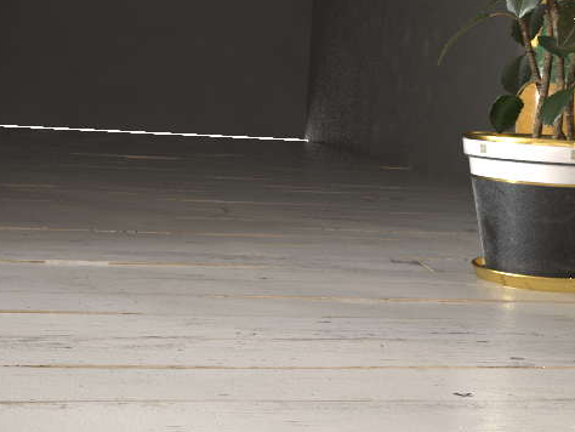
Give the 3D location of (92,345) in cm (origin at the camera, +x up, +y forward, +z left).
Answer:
(-17, 150, 26)

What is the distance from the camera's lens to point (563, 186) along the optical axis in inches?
80.9

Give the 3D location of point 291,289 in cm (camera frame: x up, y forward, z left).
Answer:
(-13, 198, -1)

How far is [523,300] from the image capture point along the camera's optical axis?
200 cm

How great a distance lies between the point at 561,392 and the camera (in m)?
1.38

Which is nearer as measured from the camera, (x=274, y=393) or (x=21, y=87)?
(x=274, y=393)

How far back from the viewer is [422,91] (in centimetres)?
551

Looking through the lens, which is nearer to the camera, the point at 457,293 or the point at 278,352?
the point at 278,352

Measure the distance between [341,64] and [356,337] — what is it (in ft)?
19.4

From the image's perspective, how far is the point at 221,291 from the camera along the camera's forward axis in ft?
6.33

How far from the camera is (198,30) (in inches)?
330

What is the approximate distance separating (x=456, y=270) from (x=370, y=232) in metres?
0.58

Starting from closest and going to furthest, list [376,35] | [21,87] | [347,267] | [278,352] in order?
[278,352] < [347,267] < [376,35] < [21,87]

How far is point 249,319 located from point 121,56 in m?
6.86

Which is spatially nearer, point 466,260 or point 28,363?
point 28,363

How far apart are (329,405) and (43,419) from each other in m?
0.31

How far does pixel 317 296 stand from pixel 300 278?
0.60 feet

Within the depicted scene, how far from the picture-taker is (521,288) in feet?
6.97

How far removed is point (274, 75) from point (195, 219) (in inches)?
224

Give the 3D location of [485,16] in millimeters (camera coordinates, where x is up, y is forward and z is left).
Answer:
(419, 2225, -419)

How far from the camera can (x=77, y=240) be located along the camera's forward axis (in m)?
2.44

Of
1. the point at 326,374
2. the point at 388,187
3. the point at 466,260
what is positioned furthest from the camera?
the point at 388,187

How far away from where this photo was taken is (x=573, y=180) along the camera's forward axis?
205cm
